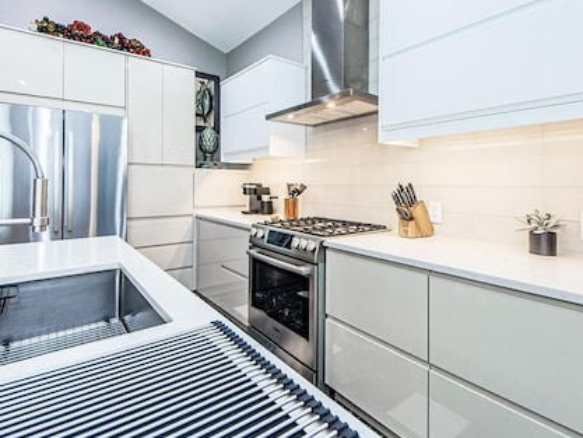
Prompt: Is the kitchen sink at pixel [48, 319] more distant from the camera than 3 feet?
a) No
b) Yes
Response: b

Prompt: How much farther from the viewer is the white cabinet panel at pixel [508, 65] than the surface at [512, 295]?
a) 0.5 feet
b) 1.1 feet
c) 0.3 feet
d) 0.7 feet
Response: d

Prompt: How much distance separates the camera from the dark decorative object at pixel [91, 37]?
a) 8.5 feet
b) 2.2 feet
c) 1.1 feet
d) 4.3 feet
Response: a

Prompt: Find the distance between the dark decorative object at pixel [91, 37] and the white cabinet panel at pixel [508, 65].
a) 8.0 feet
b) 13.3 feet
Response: a

